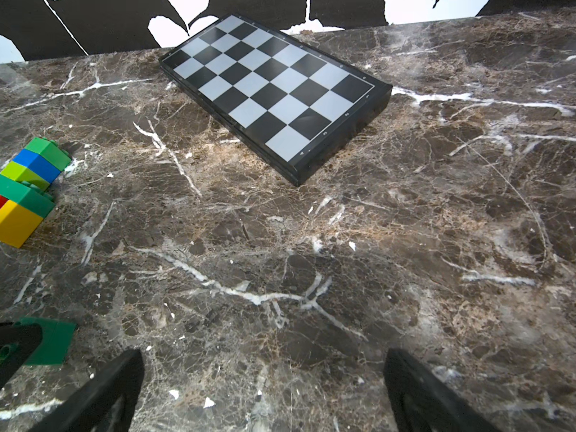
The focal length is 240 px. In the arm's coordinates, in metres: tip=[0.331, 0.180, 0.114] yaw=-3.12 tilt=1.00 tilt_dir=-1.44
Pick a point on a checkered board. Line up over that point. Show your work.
Checkered board: at (289, 98)
Going straight down, the gripper lands at: (284, 367)
Gap right in the picture: about 0.020 m
Gap up in the picture: about 0.243 m
Picture right, in the arm's axes = (cos(yaw), sin(yaw)) = (cos(-3.12), sin(-3.12)) = (-1.000, -0.022)
Picture up, in the arm's axes = (-sin(yaw), cos(yaw)) = (0.022, -1.000)
Move = gap right * picture right + gap up * picture up = 0.020 * (-1.000, -0.022) + 0.243 * (0.022, -1.000) = (-0.015, -0.243) m
New position = tip + move = (0.331, 0.180) + (-0.015, -0.243) = (0.316, -0.063) m
Length of the move = sqrt((-0.015)^2 + (-0.243)^2) = 0.243 m
Lined up already (within 0.02 m)? 0.243 >= 0.02, so no
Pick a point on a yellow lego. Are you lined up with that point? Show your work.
Yellow lego: at (13, 224)
Going straight down, the gripper lands at: (284, 367)
Gap right in the picture: about -0.283 m
Gap up in the picture: about 0.124 m
Picture right, in the arm's axes = (cos(yaw), sin(yaw)) = (cos(-3.12), sin(-3.12)) = (-1.000, -0.022)
Picture up, in the arm's axes = (-sin(yaw), cos(yaw)) = (0.022, -1.000)
Move = gap right * picture right + gap up * picture up = -0.283 * (-1.000, -0.022) + 0.124 * (0.022, -1.000) = (0.286, -0.118) m
New position = tip + move = (0.331, 0.180) + (0.286, -0.118) = (0.617, 0.062) m
Length of the move = sqrt(0.286^2 + (-0.118)^2) = 0.309 m
Lined up (within 0.02 m)? 0.309 >= 0.02, so no
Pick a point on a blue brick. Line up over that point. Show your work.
Blue brick: at (27, 158)
Going straight down, the gripper lands at: (284, 367)
Gap right in the picture: about -0.295 m
Gap up in the picture: about 0.202 m
Picture right, in the arm's axes = (cos(yaw), sin(yaw)) = (cos(-3.12), sin(-3.12)) = (-1.000, -0.022)
Picture up, in the arm's axes = (-sin(yaw), cos(yaw)) = (0.022, -1.000)
Move = gap right * picture right + gap up * picture up = -0.295 * (-1.000, -0.022) + 0.202 * (0.022, -1.000) = (0.299, -0.196) m
New position = tip + move = (0.331, 0.180) + (0.299, -0.196) = (0.630, -0.016) m
Length of the move = sqrt(0.299^2 + (-0.196)^2) = 0.358 m
Lined up already (within 0.02 m)? 0.358 >= 0.02, so no
